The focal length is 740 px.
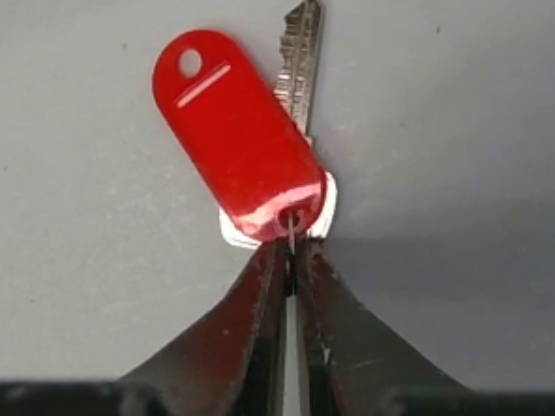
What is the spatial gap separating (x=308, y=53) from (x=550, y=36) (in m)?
0.047

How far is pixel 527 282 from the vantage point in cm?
14.4

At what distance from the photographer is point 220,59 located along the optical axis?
150 millimetres

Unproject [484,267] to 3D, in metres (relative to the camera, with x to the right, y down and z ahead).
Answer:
(0.041, 0.012, 0.145)

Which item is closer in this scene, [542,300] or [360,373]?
[360,373]

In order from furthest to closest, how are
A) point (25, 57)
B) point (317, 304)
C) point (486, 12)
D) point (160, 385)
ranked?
point (25, 57) → point (486, 12) → point (317, 304) → point (160, 385)

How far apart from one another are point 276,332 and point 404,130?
55mm

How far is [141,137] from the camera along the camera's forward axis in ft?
0.522

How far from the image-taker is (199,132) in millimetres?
151

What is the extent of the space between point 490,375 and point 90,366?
0.087 metres

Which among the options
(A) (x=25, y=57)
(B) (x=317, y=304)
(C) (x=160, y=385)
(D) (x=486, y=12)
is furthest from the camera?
(A) (x=25, y=57)

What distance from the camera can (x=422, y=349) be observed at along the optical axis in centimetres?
14.9

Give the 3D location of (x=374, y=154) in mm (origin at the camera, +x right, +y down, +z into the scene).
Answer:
(20, -11, 148)

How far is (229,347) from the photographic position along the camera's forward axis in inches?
3.65

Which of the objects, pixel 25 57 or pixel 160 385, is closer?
pixel 160 385

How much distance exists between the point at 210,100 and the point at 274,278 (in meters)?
0.045

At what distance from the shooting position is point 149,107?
15.8cm

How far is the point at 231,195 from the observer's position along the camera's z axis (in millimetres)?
150

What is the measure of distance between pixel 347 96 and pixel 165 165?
0.137 feet

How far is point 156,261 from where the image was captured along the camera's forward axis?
16.1 cm

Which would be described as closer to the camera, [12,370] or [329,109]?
[329,109]

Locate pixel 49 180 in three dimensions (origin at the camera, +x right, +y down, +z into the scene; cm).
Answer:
(-5.1, -0.6, 16.5)

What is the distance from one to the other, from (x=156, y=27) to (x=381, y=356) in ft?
0.315
